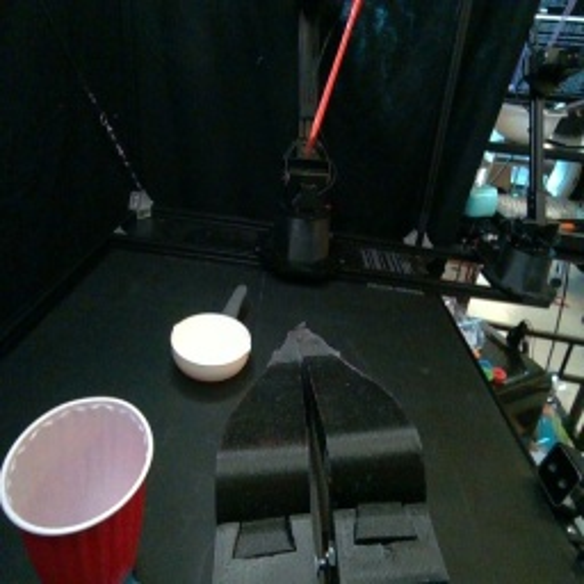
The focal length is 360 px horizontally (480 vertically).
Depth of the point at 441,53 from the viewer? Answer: roughly 82.6cm
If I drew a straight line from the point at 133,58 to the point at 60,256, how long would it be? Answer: roughly 40.4cm
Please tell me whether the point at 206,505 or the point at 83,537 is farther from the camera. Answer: the point at 206,505
